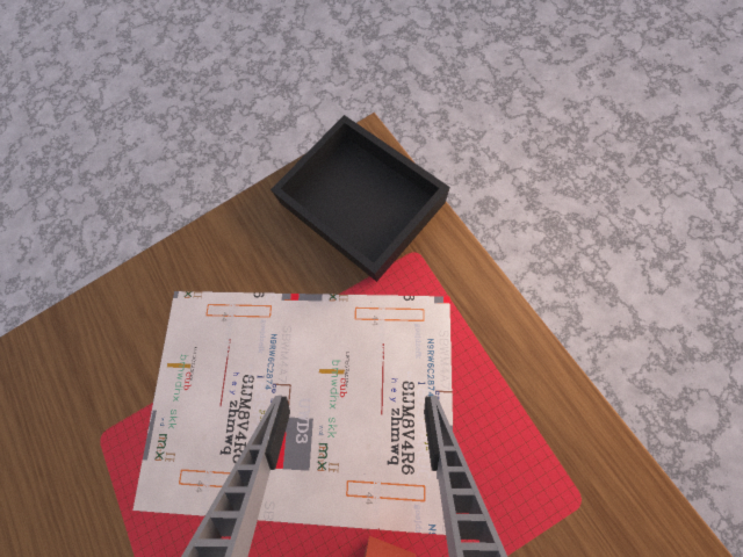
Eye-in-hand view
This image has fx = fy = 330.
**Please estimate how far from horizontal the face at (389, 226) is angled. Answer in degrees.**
0°.

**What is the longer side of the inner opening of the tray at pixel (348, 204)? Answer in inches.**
5.1 inches.

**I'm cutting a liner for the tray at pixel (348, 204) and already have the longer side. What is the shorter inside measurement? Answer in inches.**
4.0 inches.

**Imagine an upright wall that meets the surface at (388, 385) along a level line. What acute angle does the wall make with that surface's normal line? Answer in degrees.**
0°.

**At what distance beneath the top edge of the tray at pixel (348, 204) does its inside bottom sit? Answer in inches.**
1.0 inches.

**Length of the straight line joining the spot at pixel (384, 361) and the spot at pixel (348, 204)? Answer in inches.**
6.8 inches.

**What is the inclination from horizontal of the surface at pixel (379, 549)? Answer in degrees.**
90°.

